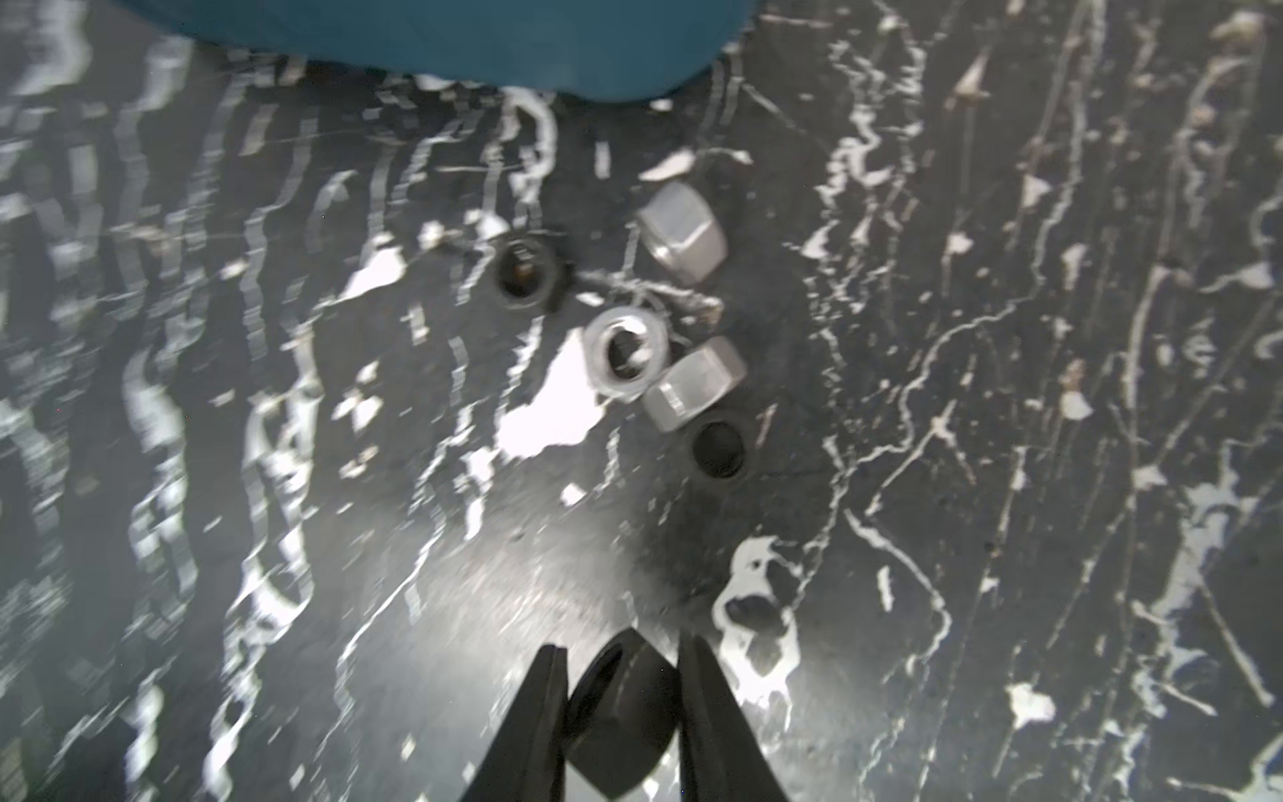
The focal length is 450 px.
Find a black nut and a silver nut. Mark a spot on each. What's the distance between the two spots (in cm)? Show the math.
Black nut: pixel (621, 714), depth ~ 7.1 cm
Silver nut: pixel (683, 238), depth ~ 11.0 cm
Offset across the image ~ 8.5 cm
Depth offset = 11.0 - 7.1 = 3.9 cm
Straight-line distance = sqrt(offset across the image**2 + depth offset**2) = sqrt(8.5**2 + 3.9**2) = 9.4 cm
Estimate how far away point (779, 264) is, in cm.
12.9
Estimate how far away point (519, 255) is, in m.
0.13
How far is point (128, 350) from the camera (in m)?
0.17
